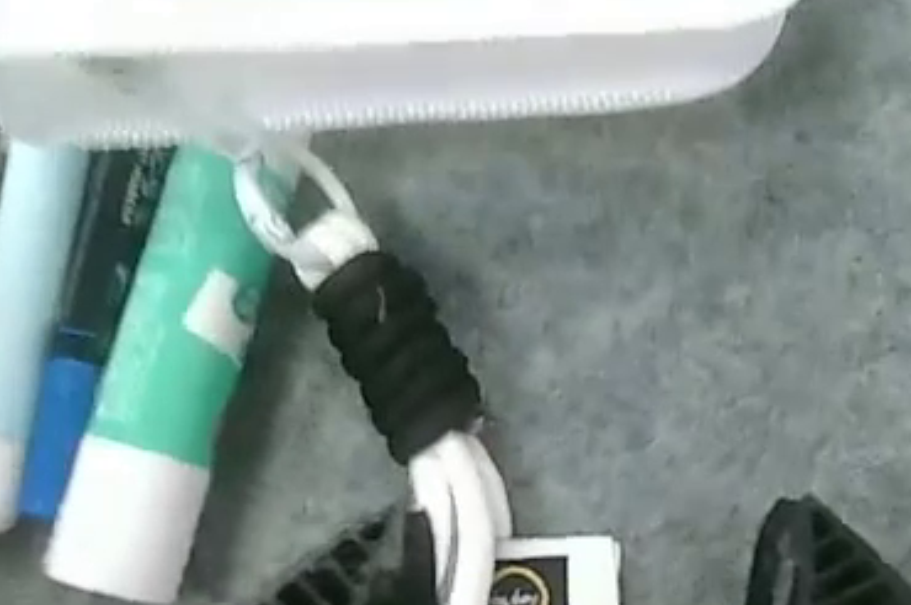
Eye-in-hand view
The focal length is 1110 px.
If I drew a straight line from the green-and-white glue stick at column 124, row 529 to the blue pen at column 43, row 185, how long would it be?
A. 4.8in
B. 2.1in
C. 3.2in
B.
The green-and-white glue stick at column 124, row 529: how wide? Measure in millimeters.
18mm
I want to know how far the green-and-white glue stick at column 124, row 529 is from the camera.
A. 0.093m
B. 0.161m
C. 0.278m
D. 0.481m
B.
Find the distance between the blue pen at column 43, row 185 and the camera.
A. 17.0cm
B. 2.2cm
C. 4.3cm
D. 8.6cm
A.
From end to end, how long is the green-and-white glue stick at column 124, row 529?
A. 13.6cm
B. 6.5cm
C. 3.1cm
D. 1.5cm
B.
